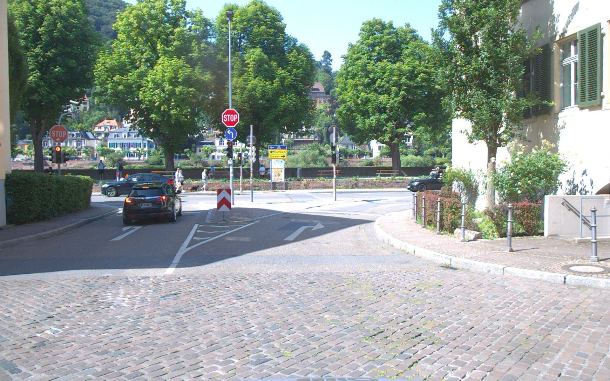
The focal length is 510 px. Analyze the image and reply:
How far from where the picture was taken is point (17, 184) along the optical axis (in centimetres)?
1739

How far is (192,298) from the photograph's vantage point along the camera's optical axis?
6829mm

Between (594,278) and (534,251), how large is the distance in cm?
226

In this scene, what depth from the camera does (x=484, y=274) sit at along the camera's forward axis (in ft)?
28.0

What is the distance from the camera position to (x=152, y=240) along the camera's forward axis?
13.8 metres

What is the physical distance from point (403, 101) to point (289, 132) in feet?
38.3

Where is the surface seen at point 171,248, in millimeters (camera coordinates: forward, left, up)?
(11991, 3229, -1357)

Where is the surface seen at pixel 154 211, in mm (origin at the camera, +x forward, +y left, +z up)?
(18237, 5535, -816)

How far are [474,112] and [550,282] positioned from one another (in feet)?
23.7

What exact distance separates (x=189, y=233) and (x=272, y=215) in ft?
20.7

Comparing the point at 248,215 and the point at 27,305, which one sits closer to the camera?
the point at 27,305

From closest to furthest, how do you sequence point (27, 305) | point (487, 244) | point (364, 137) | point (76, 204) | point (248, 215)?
1. point (27, 305)
2. point (487, 244)
3. point (248, 215)
4. point (76, 204)
5. point (364, 137)

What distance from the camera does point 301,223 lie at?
58.1 ft

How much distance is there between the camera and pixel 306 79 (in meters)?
46.9

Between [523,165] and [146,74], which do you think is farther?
[146,74]

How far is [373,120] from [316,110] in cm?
575

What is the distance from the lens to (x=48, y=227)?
16789 mm

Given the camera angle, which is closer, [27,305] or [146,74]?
[27,305]

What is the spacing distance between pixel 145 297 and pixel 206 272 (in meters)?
1.98

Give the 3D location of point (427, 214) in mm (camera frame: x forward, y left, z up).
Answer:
(15312, -3495, -778)

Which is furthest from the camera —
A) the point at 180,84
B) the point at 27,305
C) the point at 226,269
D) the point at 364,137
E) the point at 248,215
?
the point at 364,137

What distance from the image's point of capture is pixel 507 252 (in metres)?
9.90

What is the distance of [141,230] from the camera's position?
1656 centimetres
